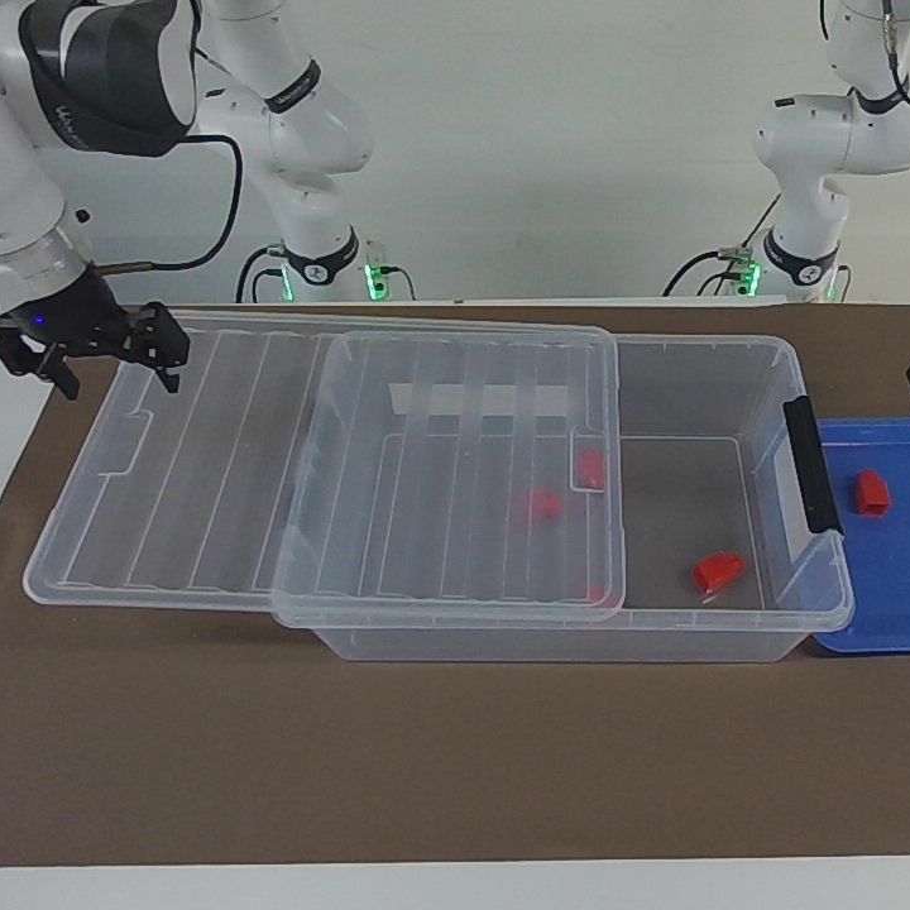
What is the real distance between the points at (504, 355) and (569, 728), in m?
0.44
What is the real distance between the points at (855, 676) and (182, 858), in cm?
74.6
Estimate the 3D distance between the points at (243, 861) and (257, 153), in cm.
91.0
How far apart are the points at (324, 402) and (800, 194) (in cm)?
78.4
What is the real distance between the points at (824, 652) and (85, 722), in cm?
83.9
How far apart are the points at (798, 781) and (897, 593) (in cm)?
27.4
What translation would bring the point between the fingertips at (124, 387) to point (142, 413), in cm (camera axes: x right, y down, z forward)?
-5.4, 1.9, 13.0
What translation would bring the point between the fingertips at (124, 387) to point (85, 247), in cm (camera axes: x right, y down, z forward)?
5.5, -9.4, -15.0
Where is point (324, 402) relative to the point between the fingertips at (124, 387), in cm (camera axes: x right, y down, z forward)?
14.2, 0.4, 16.0
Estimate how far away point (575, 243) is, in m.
1.94
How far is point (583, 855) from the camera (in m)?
0.79
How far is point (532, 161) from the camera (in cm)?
174.2
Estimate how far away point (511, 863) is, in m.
0.78
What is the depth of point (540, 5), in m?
1.47
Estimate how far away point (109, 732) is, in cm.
84.9
